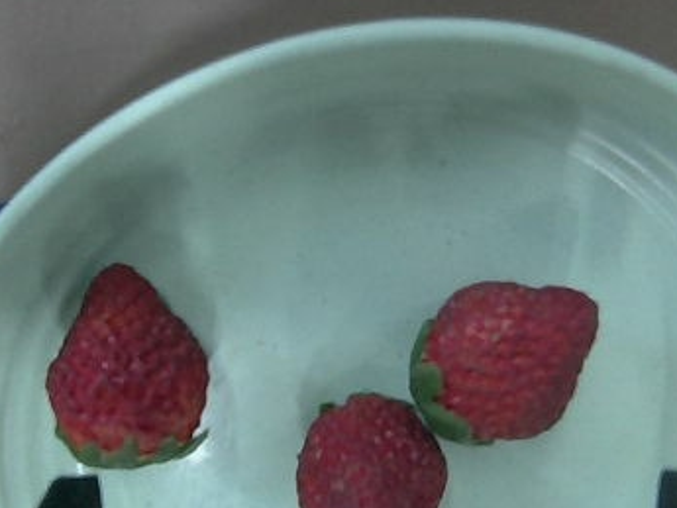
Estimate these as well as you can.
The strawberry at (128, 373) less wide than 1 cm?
Nope
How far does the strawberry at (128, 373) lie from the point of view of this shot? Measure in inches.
Approximately 6.6 in
